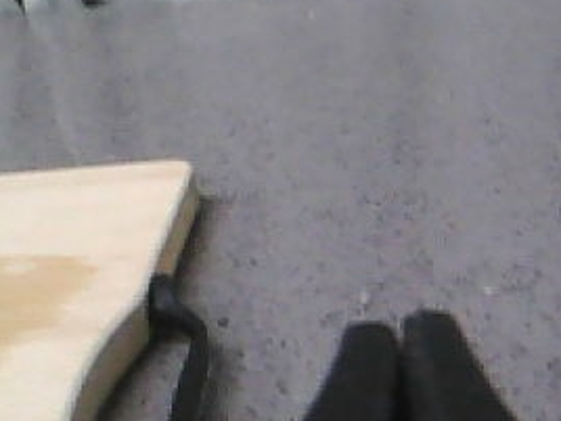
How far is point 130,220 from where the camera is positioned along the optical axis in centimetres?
35.5

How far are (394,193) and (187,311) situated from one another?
112mm

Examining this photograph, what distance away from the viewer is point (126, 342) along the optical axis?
0.301 meters

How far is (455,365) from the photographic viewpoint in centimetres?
10.1

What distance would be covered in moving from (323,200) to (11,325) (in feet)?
0.427

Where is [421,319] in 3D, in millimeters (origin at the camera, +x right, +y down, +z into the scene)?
(16, 12, 115)

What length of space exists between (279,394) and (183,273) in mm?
82

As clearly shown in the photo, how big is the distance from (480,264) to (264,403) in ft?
0.295

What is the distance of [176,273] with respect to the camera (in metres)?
0.355

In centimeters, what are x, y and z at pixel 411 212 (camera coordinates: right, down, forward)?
(4.7, 0.1, 37.2)

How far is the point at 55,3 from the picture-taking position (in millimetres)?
708

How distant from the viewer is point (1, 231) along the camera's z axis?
1.187 feet

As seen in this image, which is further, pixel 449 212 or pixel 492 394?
pixel 449 212

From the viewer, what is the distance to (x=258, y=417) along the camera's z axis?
10.93 inches

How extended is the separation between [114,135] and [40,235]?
0.450 ft

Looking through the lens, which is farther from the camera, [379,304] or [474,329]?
[379,304]

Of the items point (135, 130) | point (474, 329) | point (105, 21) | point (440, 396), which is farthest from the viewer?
point (105, 21)

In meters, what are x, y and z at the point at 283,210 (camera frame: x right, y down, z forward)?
(0.001, 0.000, 0.388)

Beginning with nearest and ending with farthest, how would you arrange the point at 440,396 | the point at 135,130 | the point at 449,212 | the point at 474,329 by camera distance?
the point at 440,396, the point at 474,329, the point at 449,212, the point at 135,130

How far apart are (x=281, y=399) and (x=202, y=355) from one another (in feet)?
0.083

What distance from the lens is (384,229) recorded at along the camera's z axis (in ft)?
1.190

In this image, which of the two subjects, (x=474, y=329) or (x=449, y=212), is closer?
(x=474, y=329)

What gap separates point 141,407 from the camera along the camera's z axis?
290 millimetres
